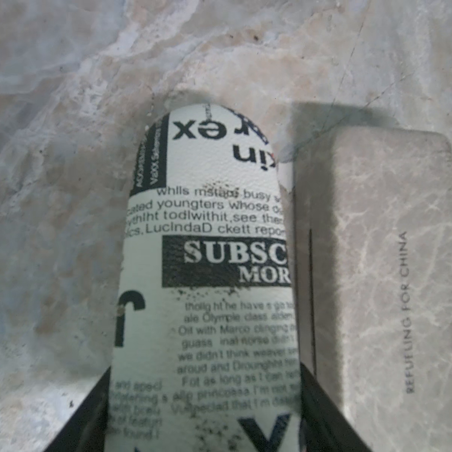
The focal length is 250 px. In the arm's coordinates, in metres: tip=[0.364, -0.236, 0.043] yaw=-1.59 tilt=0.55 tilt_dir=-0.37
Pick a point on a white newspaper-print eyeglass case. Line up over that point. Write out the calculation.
White newspaper-print eyeglass case: at (208, 274)
Going straight down, the gripper lands at: (191, 338)
Gap right in the image: about -0.001 m
Gap up in the image: about 0.036 m
Image right, in the arm's axes = (cos(yaw), sin(yaw)) = (cos(-1.59), sin(-1.59)) = (-0.019, -1.000)
Image up, in the arm's axes = (-sin(yaw), cos(yaw)) = (1.000, -0.019)
Move = gap right * image right + gap up * image up = -0.001 * (-0.019, -1.000) + 0.036 * (1.000, -0.019) = (0.036, 0.000) m
Target = tip + move = (0.364, -0.236) + (0.036, 0.000) = (0.400, -0.236) m
Distance to move = sqrt(0.036^2 + 0.000^2) = 0.036 m
Lined up to begin with (within 0.02 m)? 0.036 >= 0.02, so no
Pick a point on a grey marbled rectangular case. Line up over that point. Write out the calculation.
Grey marbled rectangular case: at (377, 274)
Going straight down, the gripper lands at: (191, 338)
Gap right in the image: about 0.079 m
Gap up in the image: about 0.034 m
Image right, in the arm's axes = (cos(yaw), sin(yaw)) = (cos(-1.59), sin(-1.59)) = (-0.019, -1.000)
Image up, in the arm's axes = (-sin(yaw), cos(yaw)) = (1.000, -0.019)
Move = gap right * image right + gap up * image up = 0.079 * (-0.019, -1.000) + 0.034 * (1.000, -0.019) = (0.032, -0.080) m
Target = tip + move = (0.364, -0.236) + (0.032, -0.080) = (0.396, -0.316) m
Distance to move = sqrt(0.032^2 + (-0.080)^2) = 0.086 m
Lined up to begin with (within 0.02 m)? 0.086 >= 0.02, so no
